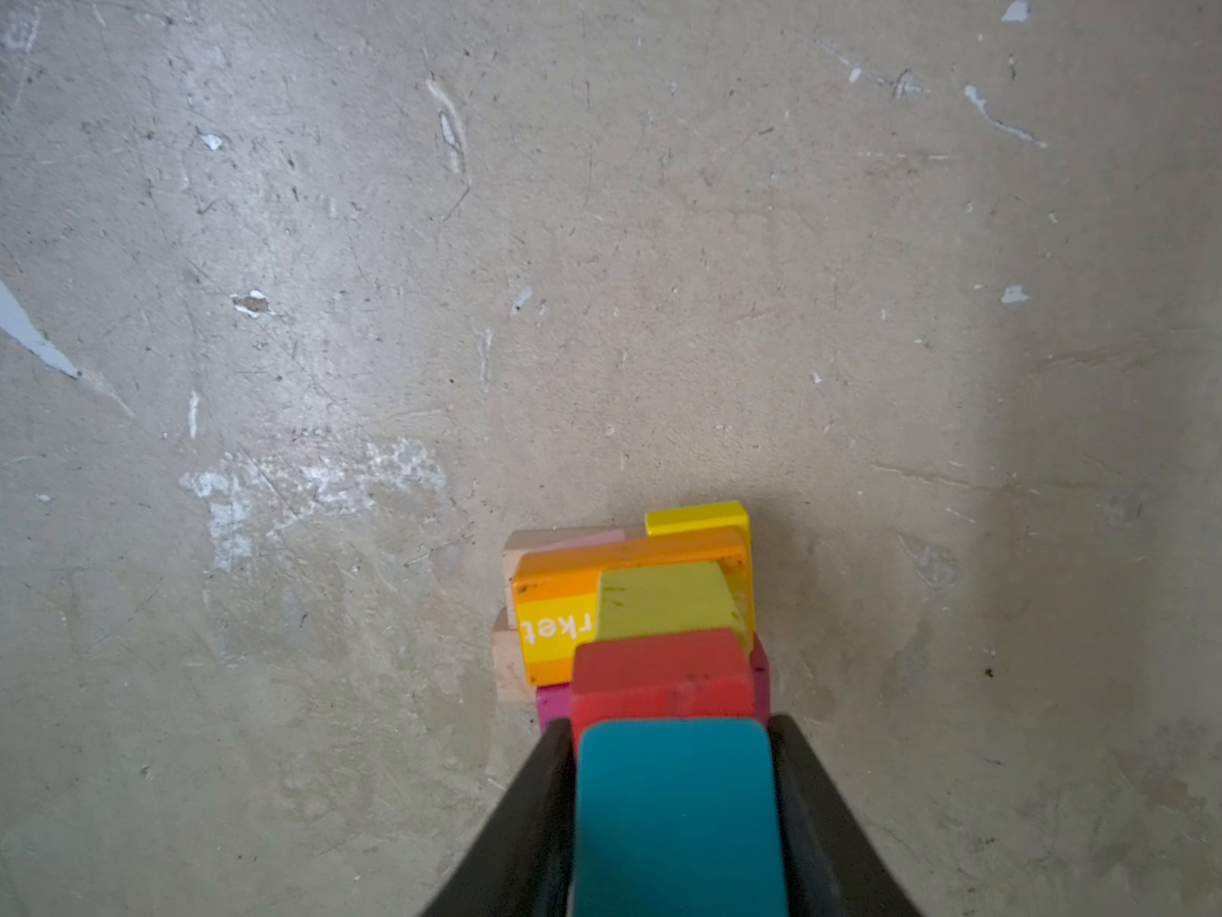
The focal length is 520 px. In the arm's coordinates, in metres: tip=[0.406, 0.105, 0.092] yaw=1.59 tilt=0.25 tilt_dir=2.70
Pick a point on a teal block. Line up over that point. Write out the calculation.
Teal block: pixel (677, 811)
Where the gripper would land: (661, 750)
Gap right in the image ≈ 0.001 m
Gap up in the image ≈ 0.006 m (measured parallel to the ground, though from here the point appears below the landing spot)
Image right, in the arm's axes = (cos(yaw), sin(yaw)) = (cos(1.59), sin(1.59)) = (-0.019, 1.000)
Image up, in the arm's axes = (-sin(yaw), cos(yaw)) = (-1.000, -0.019)
Move = gap right * image right + gap up * image up = 0.001 * (-0.019, 1.000) + 0.006 * (-1.000, -0.019) = (-0.006, 0.001) m
Goal = tip + move = (0.406, 0.105) + (-0.006, 0.001) = (0.400, 0.106) m
Distance to move = sqrt((-0.006)^2 + 0.001^2) = 0.006 m
Lined up to begin with (within 0.02 m)? 0.006 < 0.02, so yes
